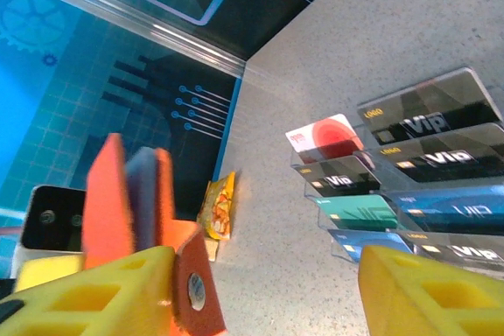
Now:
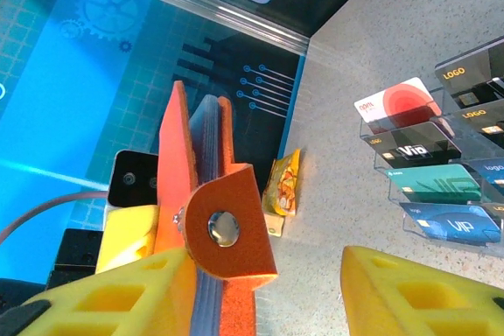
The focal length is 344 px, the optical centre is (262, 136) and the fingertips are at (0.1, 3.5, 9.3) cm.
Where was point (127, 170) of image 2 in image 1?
[46, 207]
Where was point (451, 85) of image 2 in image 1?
[371, 123]
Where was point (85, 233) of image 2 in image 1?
out of view
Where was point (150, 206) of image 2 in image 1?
[74, 257]
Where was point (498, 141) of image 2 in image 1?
[411, 174]
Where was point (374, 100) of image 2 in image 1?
[304, 131]
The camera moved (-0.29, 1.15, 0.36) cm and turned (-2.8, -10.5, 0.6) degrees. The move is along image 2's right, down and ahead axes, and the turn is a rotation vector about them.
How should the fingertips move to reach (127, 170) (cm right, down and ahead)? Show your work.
Match in image 1: (46, 207)
Lens distortion: small
Without the rotation = (46, 207) rotated by (2.8, 10.5, -0.6) degrees = (128, 186)
Disparity in y = 186 − 170 = 16 px
Pixels from centre = 186 − 136 = 50 px
Depth = (focal length × move down − pixels from centre × move ahead) / disparity = (344 × 1.15 − 50 × 0.36) / 16 = (395.6 − 18) / 16 = 377.6 / 16 = 23.6 cm
Right of the camera = (x − centre x) × depth / focal length = (127 − 262) × 23.6 / 344 = -9.3 cm
Down from the camera = (y − centre y) × depth / focal length = (170 − 136) × 23.6 / 344 = 2.3 cm
From the fingertips = (right, down, depth) − fingertips = (-9.3, 2.3, 23.6) − (0.1, 3.5, 9.3) = (-9.4, -1.2, 14.3) cm
Between the fingers? no
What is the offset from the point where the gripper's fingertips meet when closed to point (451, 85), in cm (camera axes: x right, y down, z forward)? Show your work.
Match in image 1: (371, 123)
Lens distortion: small
Without the rotation = (371, 123) rotated by (2.8, 10.5, -0.6) degrees = (446, 103)
Disparity in y = 103 − 85 = 18 px
Pixels from centre = 103 − 136 = -33 px
Depth = (focal length × move down − pixels from centre × move ahead) / disparity = (344 × 1.15 − (-33) × 0.36) / 18 = (395.6 − (-11.88)) / 18 = 407.48 / 18 = 22.6 cm
Right of the camera = (x − centre x) × depth / focal length = (451 − 262) × 22.6 / 344 = 12.4 cm
Down from the camera = (y − centre y) × depth / focal length = (85 − 136) × 22.6 / 344 = -3.4 cm
From the fingertips = (right, down, depth) − fingertips = (12.4, -3.4, 22.6) − (0.1, 3.5, 9.3) = (12.3, -6.9, 13.3) cm
Between the fingers? no
